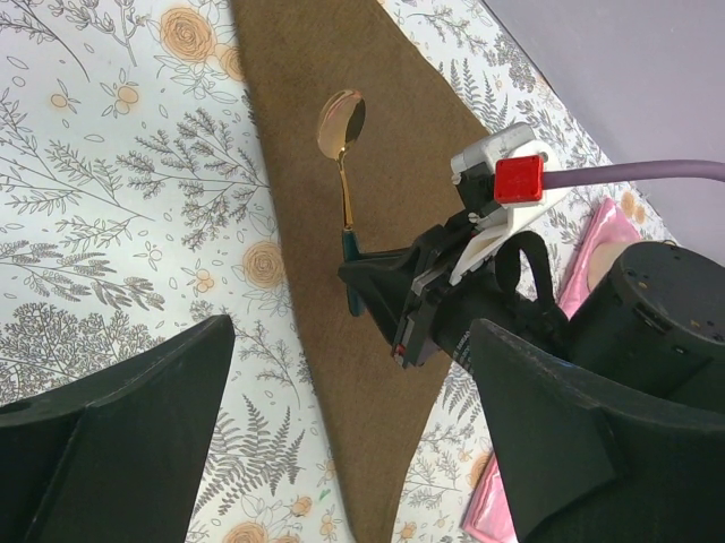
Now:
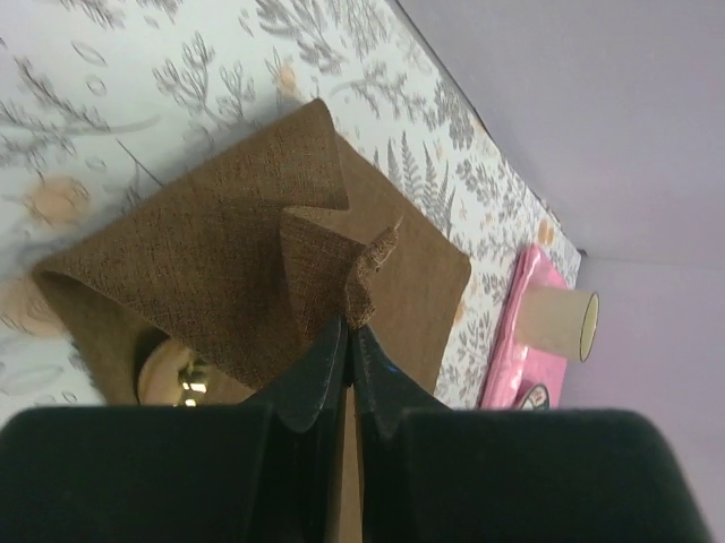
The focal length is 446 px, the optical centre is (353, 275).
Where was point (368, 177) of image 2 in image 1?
[433, 76]
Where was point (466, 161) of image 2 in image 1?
[527, 101]
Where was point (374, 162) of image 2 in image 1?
[439, 69]
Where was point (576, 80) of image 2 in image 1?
[612, 25]
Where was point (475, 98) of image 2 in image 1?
[539, 61]
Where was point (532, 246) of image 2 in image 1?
[607, 200]
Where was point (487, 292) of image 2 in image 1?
[554, 225]
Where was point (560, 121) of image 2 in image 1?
[614, 73]
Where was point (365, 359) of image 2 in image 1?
on the gripper
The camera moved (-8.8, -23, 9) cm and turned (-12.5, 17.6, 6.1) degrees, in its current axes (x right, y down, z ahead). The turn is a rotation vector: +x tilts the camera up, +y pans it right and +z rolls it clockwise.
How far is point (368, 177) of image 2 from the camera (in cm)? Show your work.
Match in image 1: (433, 76)
Lens distortion: small
With the camera's turn undone = (433, 76) rotated by (12.5, -17.6, -6.1) degrees = (266, -57)
Shift in y = -57 - 177 = -234 px
Pixels from centre = -57 - 275 = -332 px
Depth = (focal length · move down - pixels from centre · move ahead) / shift = (446 · (-23) - (-332) · 9) / (-234) = (-10258 - (-2988)) / (-234) = -7270 / (-234) = 31.1 cm
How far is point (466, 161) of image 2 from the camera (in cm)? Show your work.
Match in image 1: (527, 101)
Lens distortion: small
With the camera's turn undone = (527, 101) rotated by (12.5, -17.6, -6.1) degrees = (368, -19)
Shift in y = -19 - 161 = -180 px
Pixels from centre = -19 - 275 = -294 px
Depth = (focal length · move down - pixels from centre · move ahead) / shift = (446 · (-23) - (-294) · 9) / (-180) = (-10258 - (-2646)) / (-180) = -7612 / (-180) = 42.3 cm
